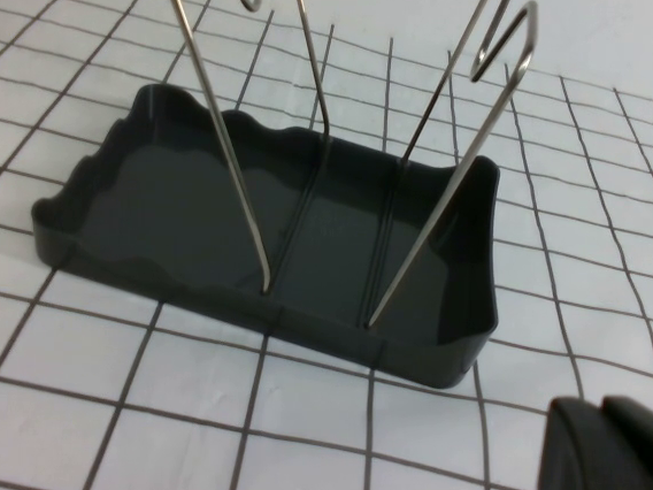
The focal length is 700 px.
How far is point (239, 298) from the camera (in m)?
0.300
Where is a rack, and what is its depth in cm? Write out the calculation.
Position in the image: (182, 217)
Edge pixels: (113, 127), (496, 180)
Span in the image = √((496 - 113)² + (180 - 127)²) = 387 px
Physical span ≈ 21.4 cm
Depth = focal length · physical span / span in the image = 700 · 21.4 / 387 = 38.7 cm
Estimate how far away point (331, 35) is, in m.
0.543
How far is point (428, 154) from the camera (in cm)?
45.2
